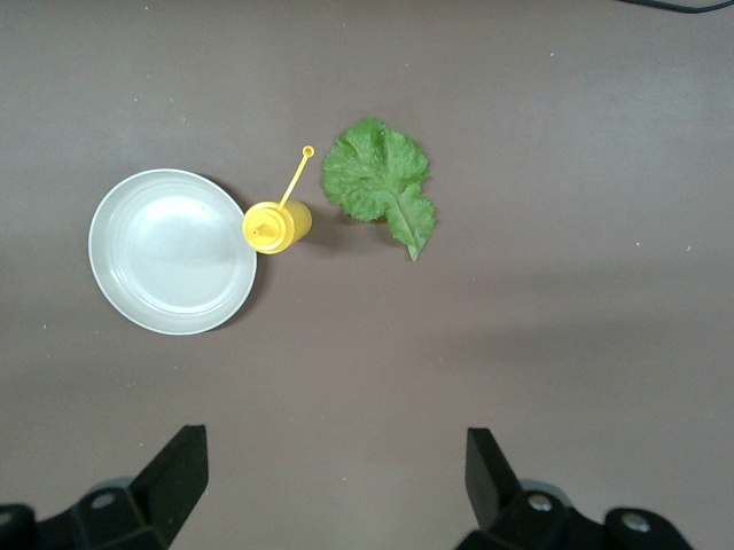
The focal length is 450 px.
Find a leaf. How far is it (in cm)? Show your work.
Location: (375, 166)
Edge pixels: (334, 146), (433, 213)
Span in pixels = sqrt((433 - 334)^2 + (213 - 146)^2) = 120 px
True span: about 14.1 cm
Depth = focal length * true span / span in pixels = 450 * 14.1 / 120 = 52.9 cm
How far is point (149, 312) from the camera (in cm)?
54.8
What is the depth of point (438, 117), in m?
0.519
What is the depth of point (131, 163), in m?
0.528
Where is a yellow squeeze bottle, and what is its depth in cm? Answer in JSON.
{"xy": [273, 226], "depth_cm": 39.4}
